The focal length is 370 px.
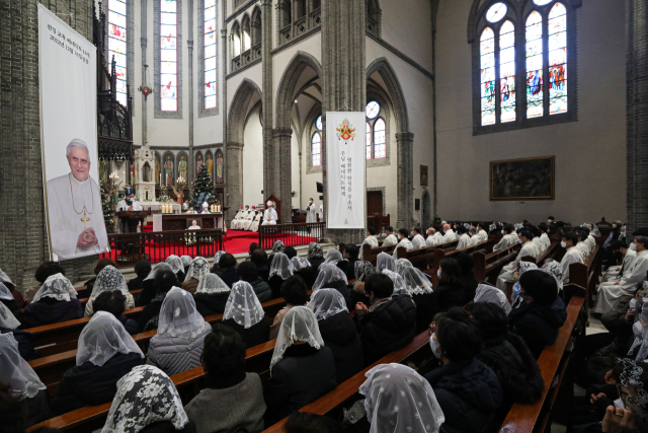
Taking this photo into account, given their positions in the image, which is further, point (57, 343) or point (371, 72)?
point (371, 72)

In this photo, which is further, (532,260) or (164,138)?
(164,138)

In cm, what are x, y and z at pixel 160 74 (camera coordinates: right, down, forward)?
(-936, -812, 2122)

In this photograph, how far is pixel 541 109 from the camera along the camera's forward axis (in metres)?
15.8

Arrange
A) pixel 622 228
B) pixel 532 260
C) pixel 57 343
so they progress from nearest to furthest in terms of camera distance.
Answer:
pixel 57 343 < pixel 532 260 < pixel 622 228

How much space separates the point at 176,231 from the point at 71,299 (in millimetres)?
4787

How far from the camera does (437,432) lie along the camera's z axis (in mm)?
1338

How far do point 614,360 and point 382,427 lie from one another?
2.23 meters

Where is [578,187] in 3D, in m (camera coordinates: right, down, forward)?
(10.23, -1.18, 14.88)

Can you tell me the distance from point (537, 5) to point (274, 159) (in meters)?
12.9

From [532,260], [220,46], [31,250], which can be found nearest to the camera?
[532,260]

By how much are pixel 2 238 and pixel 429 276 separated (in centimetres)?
668

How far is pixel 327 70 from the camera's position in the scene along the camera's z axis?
13.2m

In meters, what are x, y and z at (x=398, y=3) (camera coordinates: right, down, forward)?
(3.35, -9.57, 16.69)

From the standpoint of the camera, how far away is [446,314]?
209 centimetres

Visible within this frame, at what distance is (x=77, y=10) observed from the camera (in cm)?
705

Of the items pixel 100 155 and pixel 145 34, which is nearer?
pixel 100 155

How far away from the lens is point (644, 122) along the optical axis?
388 inches

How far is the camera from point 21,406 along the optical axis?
1159mm

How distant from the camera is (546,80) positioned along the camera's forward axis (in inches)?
611

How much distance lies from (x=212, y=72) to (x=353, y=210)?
14894 millimetres

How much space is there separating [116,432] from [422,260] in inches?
251

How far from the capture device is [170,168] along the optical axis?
21.2 metres
